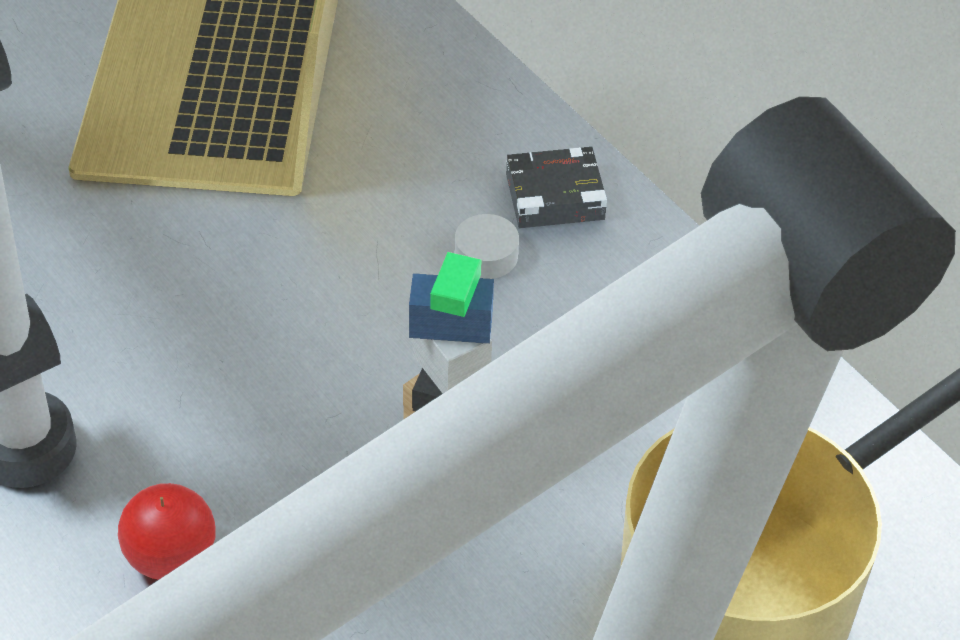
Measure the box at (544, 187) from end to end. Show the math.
Physical span ≈ 8.8 cm
Opposite edges: (510, 191), (601, 182)
Span in the image = √((601 - 510)² + (191 - 182)²) = 91 px
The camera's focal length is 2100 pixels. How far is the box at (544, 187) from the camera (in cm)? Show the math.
Depth = focal length × physical span / span in the image = 2100 × 8.8 / 91 = 203.1 cm
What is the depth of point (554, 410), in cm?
106.9
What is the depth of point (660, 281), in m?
1.084
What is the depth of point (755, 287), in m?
1.079
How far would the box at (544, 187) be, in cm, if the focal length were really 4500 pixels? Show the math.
Depth = focal length × physical span / span in the image = 4500 × 8.8 / 91 = 435.2 cm
